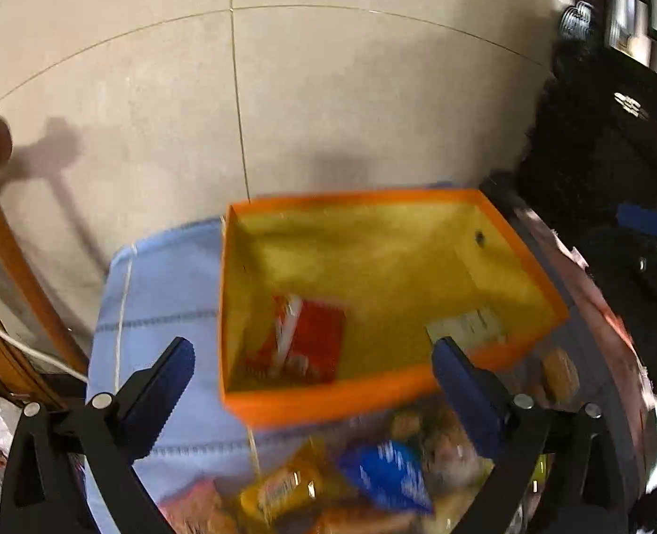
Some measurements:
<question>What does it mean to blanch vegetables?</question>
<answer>Boil briefly, then chill in ice water.</answer>
<question>How distant is the blue packet @ (387, 472) from the yellow packet @ (279, 491)?</question>
<answer>About 9.8 centimetres</answer>
<question>Depth to the orange box @ (331, 401), please.</question>
<answer>About 22.1 centimetres</answer>
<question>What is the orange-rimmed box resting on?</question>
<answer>It is resting on a surface covered with blue, denim-like fabric.</answer>
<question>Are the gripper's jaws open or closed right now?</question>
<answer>The gripper is open, with its two jaws spread wide apart.</answer>
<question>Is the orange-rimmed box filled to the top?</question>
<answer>No, most of the box is empty.</answer>
